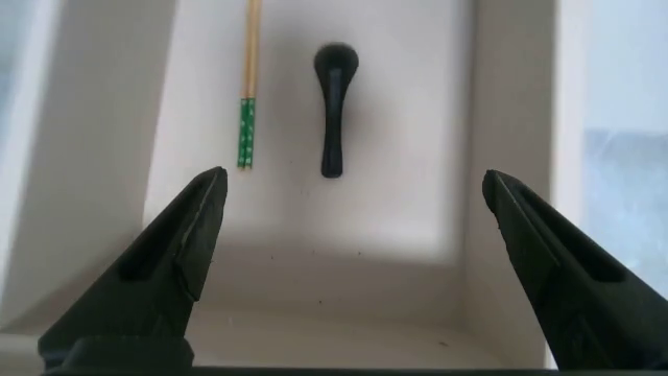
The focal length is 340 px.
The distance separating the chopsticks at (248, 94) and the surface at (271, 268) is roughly 0.190 m.
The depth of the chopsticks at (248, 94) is 0.373 m.
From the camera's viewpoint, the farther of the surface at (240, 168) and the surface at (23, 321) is the surface at (240, 168).
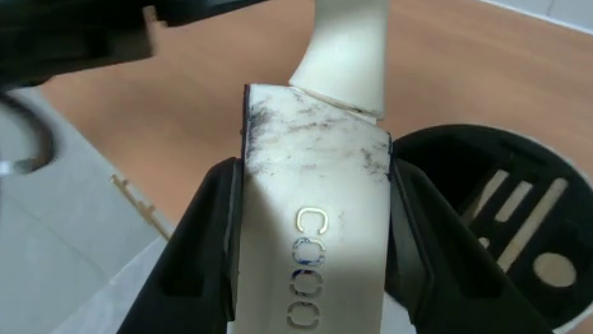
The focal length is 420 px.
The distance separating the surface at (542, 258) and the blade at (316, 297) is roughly 0.183 m.
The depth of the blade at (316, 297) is 0.126 m.
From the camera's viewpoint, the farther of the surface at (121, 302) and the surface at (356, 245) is the surface at (121, 302).
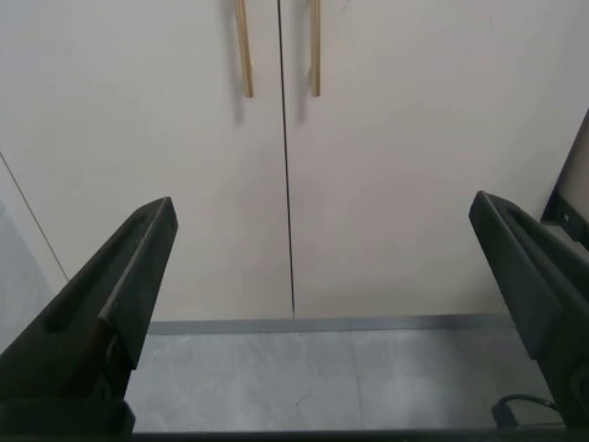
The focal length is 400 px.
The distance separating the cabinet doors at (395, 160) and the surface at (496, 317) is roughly 0.544 m.
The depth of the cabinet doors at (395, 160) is 0.588 m.
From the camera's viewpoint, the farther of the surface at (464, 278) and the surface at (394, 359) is the surface at (394, 359).
